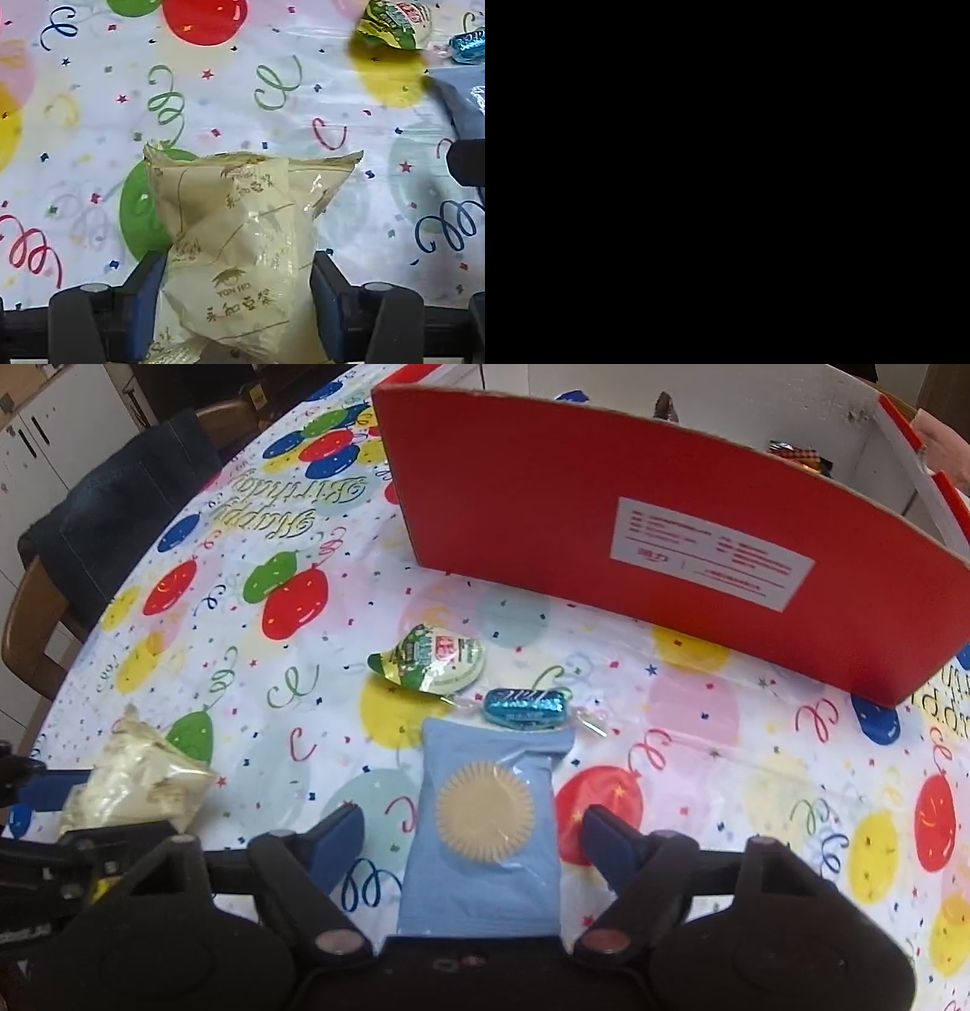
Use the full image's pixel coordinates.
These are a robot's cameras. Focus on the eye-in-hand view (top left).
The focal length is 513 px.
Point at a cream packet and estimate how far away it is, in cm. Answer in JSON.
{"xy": [249, 247], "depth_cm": 12.9}
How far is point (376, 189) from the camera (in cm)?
21.2
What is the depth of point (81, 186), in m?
0.202
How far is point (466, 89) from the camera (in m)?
0.221
